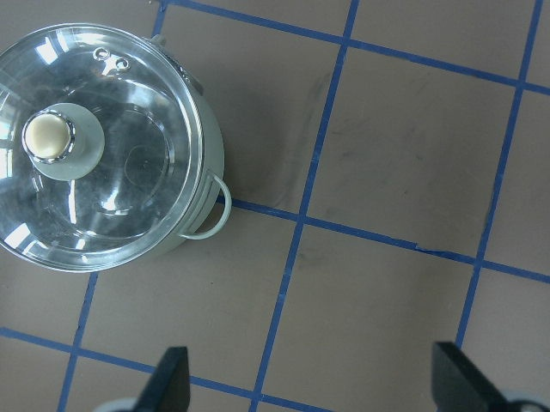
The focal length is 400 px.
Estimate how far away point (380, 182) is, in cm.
51.8
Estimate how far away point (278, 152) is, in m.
0.519
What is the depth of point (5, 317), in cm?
52.1
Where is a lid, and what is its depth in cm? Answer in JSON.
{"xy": [101, 133], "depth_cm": 36.1}
